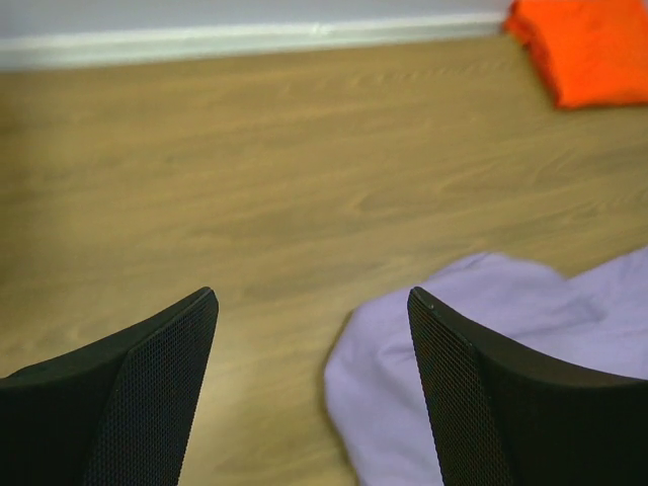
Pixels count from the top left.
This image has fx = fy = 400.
How far do the fingertips need to slide left or right to match up with the lavender cloth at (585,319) in cm? Format: JSON Count right as positive.
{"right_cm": 30.3}

How far away does the lavender cloth sit from the point where this was shot in cm? Format: JSON
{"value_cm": 45.0}

